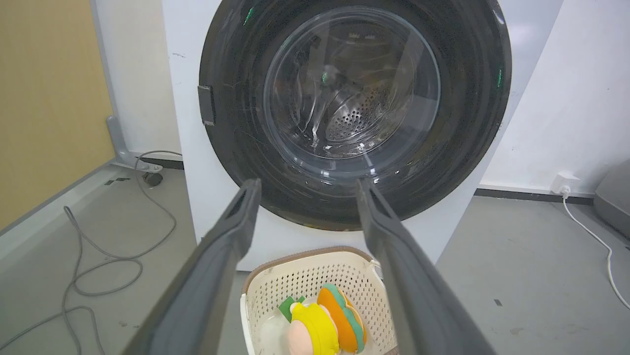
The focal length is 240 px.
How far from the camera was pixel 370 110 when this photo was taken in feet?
1.597

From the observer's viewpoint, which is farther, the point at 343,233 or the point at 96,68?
the point at 96,68

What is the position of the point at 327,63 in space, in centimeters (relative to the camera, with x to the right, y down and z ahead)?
(2.5, -19.6, 43.1)

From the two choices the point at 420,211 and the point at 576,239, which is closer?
the point at 420,211

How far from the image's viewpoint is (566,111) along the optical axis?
37.35 inches

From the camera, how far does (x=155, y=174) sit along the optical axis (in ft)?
3.179

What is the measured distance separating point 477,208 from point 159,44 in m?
1.441

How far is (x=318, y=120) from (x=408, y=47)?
8.09 inches

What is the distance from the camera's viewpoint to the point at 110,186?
0.944 m

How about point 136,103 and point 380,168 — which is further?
point 136,103

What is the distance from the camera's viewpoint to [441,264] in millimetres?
764

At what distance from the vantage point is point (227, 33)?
1.109 feet

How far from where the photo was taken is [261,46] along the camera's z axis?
0.370m

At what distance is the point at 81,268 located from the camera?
0.622 meters

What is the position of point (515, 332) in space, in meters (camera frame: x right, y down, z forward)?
(0.523, 0.413, 0.590)

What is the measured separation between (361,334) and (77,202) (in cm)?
102.1

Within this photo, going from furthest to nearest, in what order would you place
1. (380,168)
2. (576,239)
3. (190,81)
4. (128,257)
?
(576,239) → (128,257) → (380,168) → (190,81)

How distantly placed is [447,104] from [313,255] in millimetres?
418

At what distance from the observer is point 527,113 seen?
37.52 inches

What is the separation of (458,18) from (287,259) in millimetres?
529

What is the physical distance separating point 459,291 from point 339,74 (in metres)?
0.681

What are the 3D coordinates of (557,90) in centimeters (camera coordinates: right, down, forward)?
(97.9, -32.9, 90.7)

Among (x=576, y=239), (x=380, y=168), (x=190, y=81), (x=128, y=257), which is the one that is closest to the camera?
(x=190, y=81)
